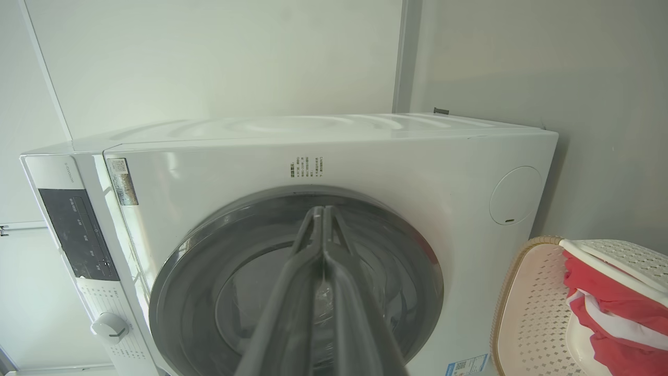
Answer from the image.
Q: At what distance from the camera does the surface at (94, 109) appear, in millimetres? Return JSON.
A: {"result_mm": 738}
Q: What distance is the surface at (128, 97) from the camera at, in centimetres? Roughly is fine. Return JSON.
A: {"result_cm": 74}
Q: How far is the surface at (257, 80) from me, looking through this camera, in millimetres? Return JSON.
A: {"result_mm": 785}
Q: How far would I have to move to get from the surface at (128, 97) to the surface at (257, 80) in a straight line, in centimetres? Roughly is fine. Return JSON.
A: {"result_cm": 38}
